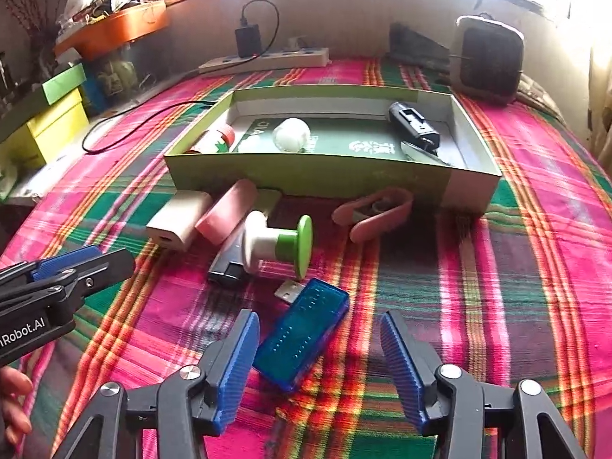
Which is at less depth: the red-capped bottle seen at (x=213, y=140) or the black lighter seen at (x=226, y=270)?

Closer: the black lighter

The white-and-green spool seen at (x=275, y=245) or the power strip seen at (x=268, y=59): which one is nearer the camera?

The white-and-green spool is closer to the camera.

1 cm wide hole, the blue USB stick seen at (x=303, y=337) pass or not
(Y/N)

N

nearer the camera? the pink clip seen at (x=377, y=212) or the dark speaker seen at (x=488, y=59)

The closer one is the pink clip.

